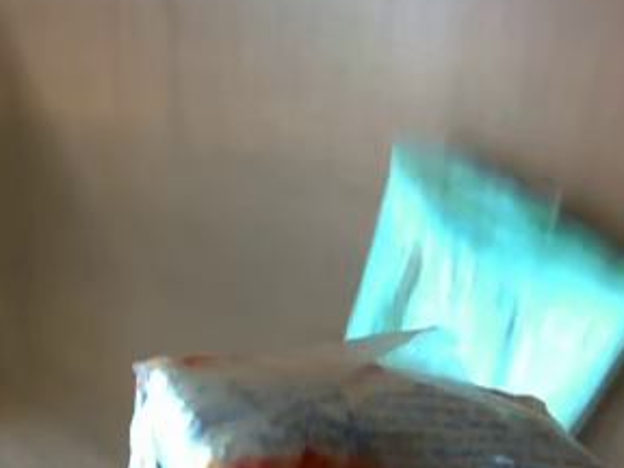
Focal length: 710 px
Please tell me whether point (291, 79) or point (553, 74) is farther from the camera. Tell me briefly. Farther: point (291, 79)
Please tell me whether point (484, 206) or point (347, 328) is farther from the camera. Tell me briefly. Farther: point (347, 328)
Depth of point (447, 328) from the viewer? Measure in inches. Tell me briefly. Estimated at 9.5 inches.
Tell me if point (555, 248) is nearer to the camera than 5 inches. nope
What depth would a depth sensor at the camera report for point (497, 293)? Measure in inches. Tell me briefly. Looks like 9.0 inches.
